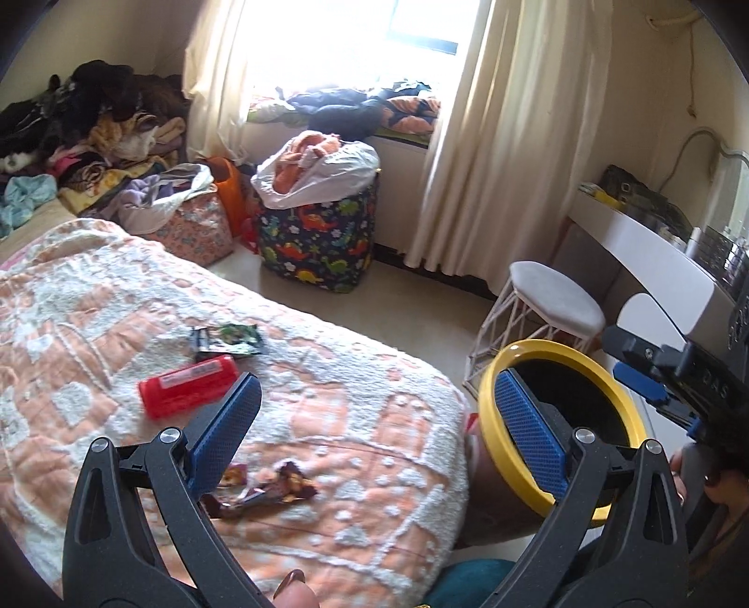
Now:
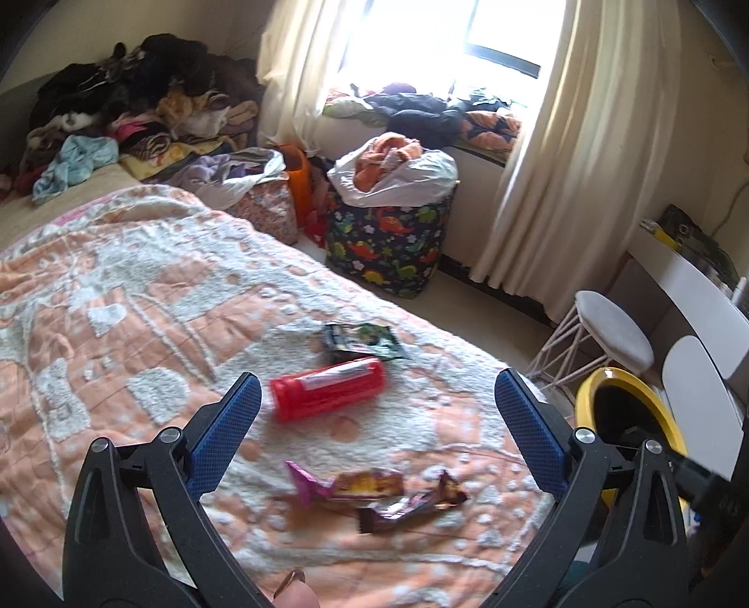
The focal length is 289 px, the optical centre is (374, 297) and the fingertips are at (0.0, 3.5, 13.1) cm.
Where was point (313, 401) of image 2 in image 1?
[170, 398]
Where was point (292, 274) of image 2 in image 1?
[178, 287]
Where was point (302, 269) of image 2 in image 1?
[188, 281]
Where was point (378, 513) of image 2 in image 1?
[218, 500]
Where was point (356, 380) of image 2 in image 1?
[206, 377]
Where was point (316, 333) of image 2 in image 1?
[187, 338]
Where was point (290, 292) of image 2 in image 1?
[173, 304]
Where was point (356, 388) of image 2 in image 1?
[208, 385]
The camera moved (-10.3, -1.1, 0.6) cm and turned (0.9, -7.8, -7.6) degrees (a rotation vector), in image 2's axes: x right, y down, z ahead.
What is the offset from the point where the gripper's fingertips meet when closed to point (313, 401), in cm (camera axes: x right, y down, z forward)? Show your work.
Match in image 1: (170, 398)
Lens distortion: too large to triangulate
Estimated depth ≈ 19.1 cm
Right of the camera ≈ -4.2 cm
Down from the camera ≈ 7.3 cm
From the fingertips = (right, down, depth) - fingertips = (-4.2, 7.3, 19.1) - (0.0, 3.5, 13.1) = (-4.2, 3.8, 6.0) cm
Between the fingers? no
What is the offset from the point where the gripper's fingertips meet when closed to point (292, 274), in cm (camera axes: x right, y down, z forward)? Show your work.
Match in image 1: (178, 287)
Lens distortion: too large to triangulate
Estimated depth ≈ 32.7 cm
Right of the camera ≈ -9.5 cm
Down from the camera ≈ -2.7 cm
From the fingertips = (right, down, depth) - fingertips = (-9.5, -2.7, 32.7) - (0.0, 3.5, 13.1) = (-9.5, -6.2, 19.6) cm
Between the fingers? no
